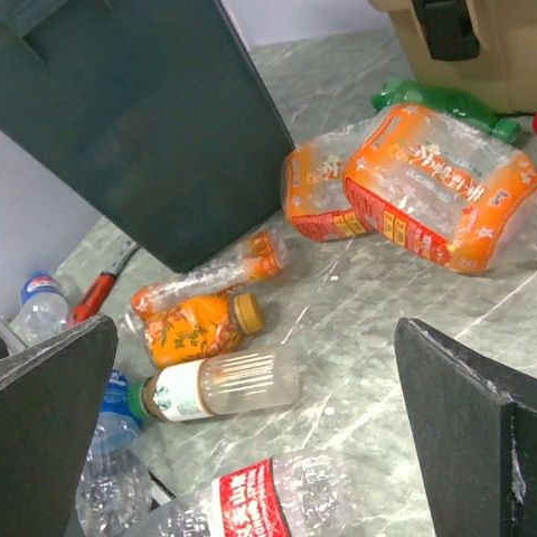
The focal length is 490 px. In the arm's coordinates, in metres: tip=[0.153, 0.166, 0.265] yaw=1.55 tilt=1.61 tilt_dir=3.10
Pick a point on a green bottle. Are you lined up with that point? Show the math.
Green bottle: at (451, 101)
Where the gripper would land, going straight down: (458, 531)
Error right in the picture: about 0.102 m
Error up in the picture: about 0.383 m
Picture right, in the arm's axes = (cos(yaw), sin(yaw)) = (cos(1.55), sin(1.55)) = (0.021, 1.000)
Picture up, in the arm's axes = (-sin(yaw), cos(yaw)) = (-1.000, 0.021)
Move = error right * picture right + error up * picture up = 0.102 * (0.021, 1.000) + 0.383 * (-1.000, 0.021) = (-0.381, 0.110) m
New position = tip + move = (0.153, 0.166) + (-0.381, 0.110) = (-0.228, 0.276) m
Distance to move = sqrt((-0.381)^2 + 0.110^2) = 0.397 m
Lined up (within 0.02 m)? 0.397 >= 0.02, so no
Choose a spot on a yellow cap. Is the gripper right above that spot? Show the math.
Yellow cap: at (246, 308)
Where the gripper would land, going straight down: (458, 531)
Error right in the picture: about -0.145 m
Error up in the picture: about 0.209 m
Picture right, in the arm's axes = (cos(yaw), sin(yaw)) = (cos(1.55), sin(1.55)) = (0.021, 1.000)
Picture up, in the arm's axes = (-sin(yaw), cos(yaw)) = (-1.000, 0.021)
Move = error right * picture right + error up * picture up = -0.145 * (0.021, 1.000) + 0.209 * (-1.000, 0.021) = (-0.212, -0.141) m
New position = tip + move = (0.153, 0.166) + (-0.212, -0.141) = (-0.059, 0.025) m
Distance to move = sqrt((-0.212)^2 + (-0.141)^2) = 0.255 m
Lined up (within 0.02 m)? 0.255 >= 0.02, so no
